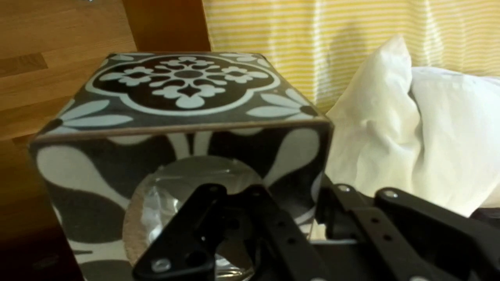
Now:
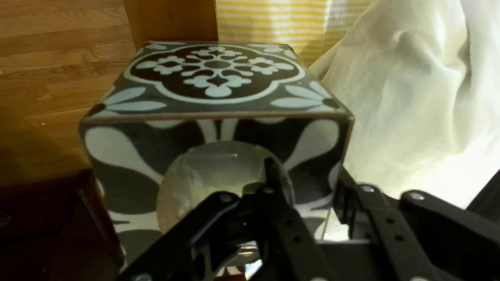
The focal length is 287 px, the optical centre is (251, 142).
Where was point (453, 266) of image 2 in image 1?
on the gripper
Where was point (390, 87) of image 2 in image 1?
[362, 162]
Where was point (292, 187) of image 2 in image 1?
hidden
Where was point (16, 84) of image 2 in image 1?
hidden
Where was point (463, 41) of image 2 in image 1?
[416, 124]
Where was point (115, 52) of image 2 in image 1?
hidden
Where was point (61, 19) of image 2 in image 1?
hidden
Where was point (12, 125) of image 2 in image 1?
hidden
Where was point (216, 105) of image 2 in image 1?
moved
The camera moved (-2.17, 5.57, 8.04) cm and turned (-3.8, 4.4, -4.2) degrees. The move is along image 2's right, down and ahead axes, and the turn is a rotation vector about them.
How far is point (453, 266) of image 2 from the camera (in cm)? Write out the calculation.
In image 1: it moves with the camera, so can't triangulate
Depth ≈ 10.7 cm
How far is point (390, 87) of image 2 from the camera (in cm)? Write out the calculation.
In image 1: (362, 162)
Lens distortion: small
Without the rotation = (362, 162) rotated by (3.8, -4.4, 4.2) degrees = (336, 150)
Disparity in y = 150 - 87 = 63 px
Pixels from centre = 150 - 142 = 8 px
Depth = (focal length × move down - pixels from centre × move ahead) / disparity = (287 × 5.57 - 8 × 8.04) / 63 = (1598.59 - 64.32) / 63 = 1534.27 / 63 = 24.4 cm
